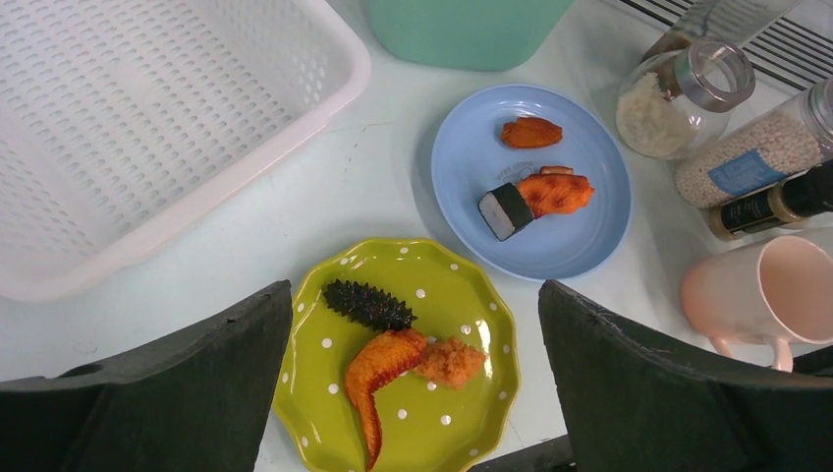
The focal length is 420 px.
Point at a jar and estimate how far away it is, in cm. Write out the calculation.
Position in the image: (684, 88)
Opposite edges: (660, 54), (709, 143)
Size in the image = √((709 - 660)² + (143 - 54)²) = 102 px
Physical size ≈ 9.6 cm
Depth = focal length × physical size / size in the image = 420 × 9.6 / 102 = 39.5 cm
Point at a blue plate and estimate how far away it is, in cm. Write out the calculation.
Position in the image: (565, 243)
Opposite edges: (456, 106), (607, 257)
Size in the image = √((607 - 456)² + (257 - 106)²) = 214 px
Physical size ≈ 19.7 cm
Depth = focal length × physical size / size in the image = 420 × 19.7 / 214 = 38.7 cm
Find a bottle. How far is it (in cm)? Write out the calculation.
Position in the image: (797, 199)
Opposite edges: (768, 187), (783, 225)
Size in the image = √((783 - 768)² + (225 - 187)²) = 41 px
Physical size ≈ 3.7 cm
Depth = focal length × physical size / size in the image = 420 × 3.7 / 41 = 37.9 cm
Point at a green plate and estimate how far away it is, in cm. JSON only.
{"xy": [443, 423], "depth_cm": 33.1}
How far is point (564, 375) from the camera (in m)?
0.123
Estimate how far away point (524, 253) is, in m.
0.389
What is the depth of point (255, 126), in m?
0.373
